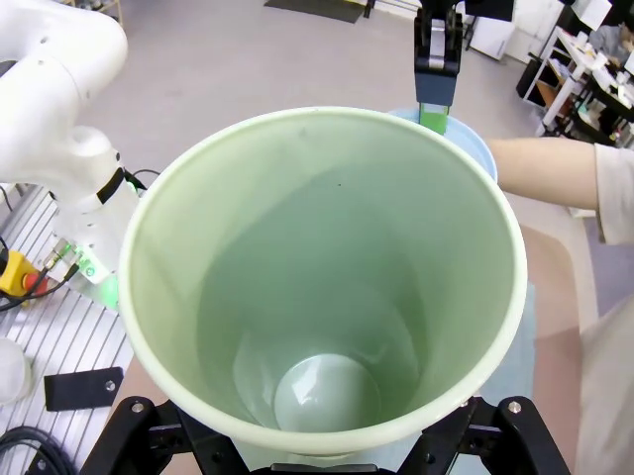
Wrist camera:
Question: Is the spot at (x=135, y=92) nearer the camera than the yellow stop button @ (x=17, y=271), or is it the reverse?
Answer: The yellow stop button @ (x=17, y=271)

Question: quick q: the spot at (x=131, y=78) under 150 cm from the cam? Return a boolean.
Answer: False

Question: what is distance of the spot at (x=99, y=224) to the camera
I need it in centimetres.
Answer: Approx. 45.1 cm

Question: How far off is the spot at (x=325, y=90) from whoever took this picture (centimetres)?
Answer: Approx. 212.0 cm

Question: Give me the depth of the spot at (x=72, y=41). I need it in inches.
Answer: Approx. 11.3 in

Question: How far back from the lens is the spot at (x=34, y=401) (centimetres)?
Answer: Approx. 41.0 cm

